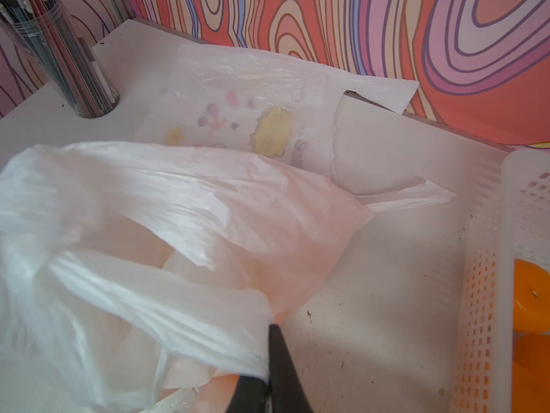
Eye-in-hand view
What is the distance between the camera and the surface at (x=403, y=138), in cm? 42
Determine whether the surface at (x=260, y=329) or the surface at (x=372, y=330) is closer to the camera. surface at (x=260, y=329)
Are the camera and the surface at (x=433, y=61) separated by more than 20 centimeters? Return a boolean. true
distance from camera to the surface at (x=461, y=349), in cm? 27
